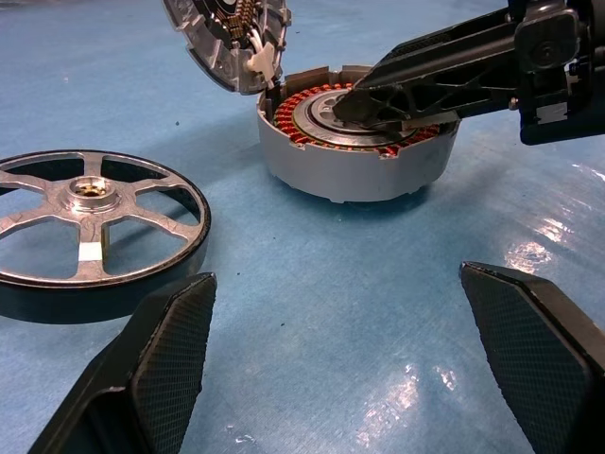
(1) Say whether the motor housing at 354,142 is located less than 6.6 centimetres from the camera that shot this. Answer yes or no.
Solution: No
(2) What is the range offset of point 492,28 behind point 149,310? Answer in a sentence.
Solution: The depth of point 492,28 minus the depth of point 149,310 comes out to 4.6 centimetres.
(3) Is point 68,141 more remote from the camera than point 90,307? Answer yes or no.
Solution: Yes
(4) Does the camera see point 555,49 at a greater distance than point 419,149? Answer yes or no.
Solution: No
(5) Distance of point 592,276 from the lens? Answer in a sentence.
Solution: From the look of it, point 592,276 is 14.9 centimetres from the camera.
